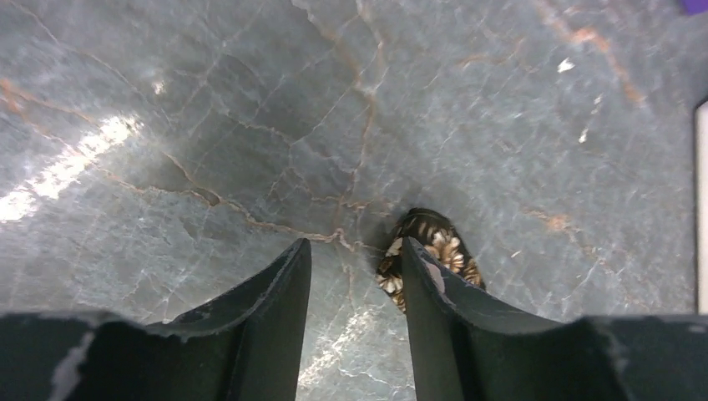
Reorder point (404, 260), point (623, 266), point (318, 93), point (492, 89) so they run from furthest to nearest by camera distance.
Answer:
point (623, 266), point (492, 89), point (318, 93), point (404, 260)

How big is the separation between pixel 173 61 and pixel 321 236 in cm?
9.0

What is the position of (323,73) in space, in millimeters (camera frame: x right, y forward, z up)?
(-15, 149, 53)

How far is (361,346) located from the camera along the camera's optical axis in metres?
0.187

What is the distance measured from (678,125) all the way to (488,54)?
19.3cm

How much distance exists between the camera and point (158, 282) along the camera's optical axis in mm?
140

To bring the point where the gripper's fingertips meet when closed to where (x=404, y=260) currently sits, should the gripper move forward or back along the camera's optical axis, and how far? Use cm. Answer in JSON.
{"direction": "back", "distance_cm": 2.3}

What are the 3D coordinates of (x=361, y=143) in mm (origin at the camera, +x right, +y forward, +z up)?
(1, 163, 26)

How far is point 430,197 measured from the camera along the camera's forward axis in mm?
185

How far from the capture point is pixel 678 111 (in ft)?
0.862

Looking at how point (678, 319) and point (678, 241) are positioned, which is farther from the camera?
point (678, 241)

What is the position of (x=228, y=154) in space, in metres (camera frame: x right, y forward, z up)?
(-0.051, 0.141, 0.018)

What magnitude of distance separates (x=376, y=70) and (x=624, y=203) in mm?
219

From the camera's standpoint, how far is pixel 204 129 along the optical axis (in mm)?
135

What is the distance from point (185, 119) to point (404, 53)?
9.7 centimetres

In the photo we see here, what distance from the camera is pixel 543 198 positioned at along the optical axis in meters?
0.222

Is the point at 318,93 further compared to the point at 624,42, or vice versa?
the point at 624,42

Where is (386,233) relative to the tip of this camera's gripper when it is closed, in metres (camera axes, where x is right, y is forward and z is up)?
(0.015, 0.030, 0.003)

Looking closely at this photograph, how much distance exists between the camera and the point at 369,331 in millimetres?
188

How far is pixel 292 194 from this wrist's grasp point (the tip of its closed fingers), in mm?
35

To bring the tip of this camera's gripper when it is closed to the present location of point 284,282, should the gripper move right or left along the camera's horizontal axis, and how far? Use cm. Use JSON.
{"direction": "left", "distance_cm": 1.8}

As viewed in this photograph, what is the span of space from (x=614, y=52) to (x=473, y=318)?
232 millimetres

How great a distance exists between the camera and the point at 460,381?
0.059 m

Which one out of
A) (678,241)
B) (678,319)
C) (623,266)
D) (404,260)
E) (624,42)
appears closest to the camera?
(678,319)

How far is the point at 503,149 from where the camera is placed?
7.85 inches
